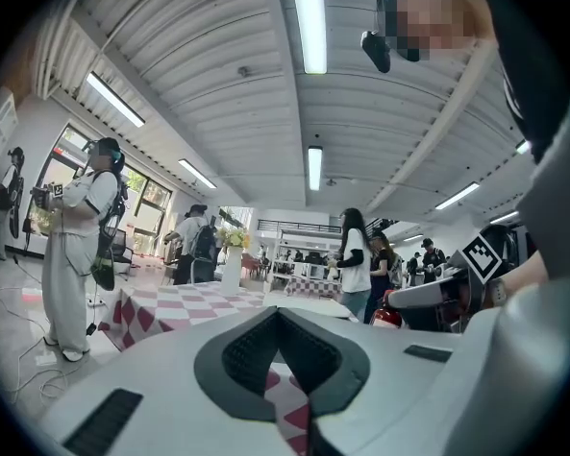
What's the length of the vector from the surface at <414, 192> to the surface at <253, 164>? 3.88 m
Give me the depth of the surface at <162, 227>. 3.55 m
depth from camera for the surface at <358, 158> 2.37 m
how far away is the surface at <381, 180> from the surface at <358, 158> 0.87 m
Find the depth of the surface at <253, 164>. 3.02 m
